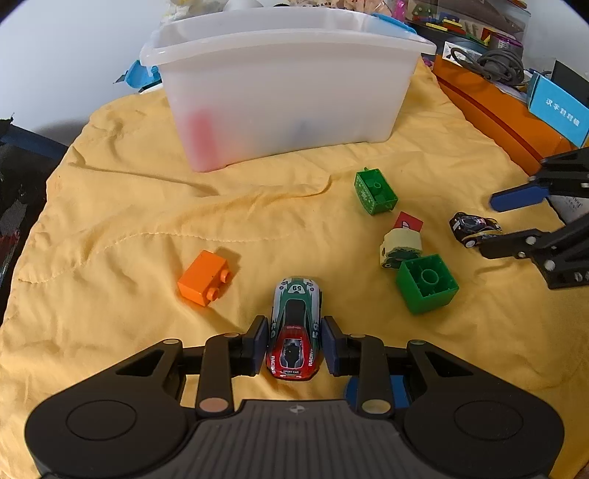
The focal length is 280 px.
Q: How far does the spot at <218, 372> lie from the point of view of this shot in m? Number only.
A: 0.076
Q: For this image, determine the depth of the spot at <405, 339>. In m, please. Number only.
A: 0.156
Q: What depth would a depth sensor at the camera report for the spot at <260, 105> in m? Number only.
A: 0.209
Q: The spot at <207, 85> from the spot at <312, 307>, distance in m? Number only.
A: 0.181
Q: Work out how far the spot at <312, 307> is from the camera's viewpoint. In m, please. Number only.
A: 0.151
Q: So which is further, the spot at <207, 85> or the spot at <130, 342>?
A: spot at <207, 85>
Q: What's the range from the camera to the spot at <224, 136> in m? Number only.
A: 0.226
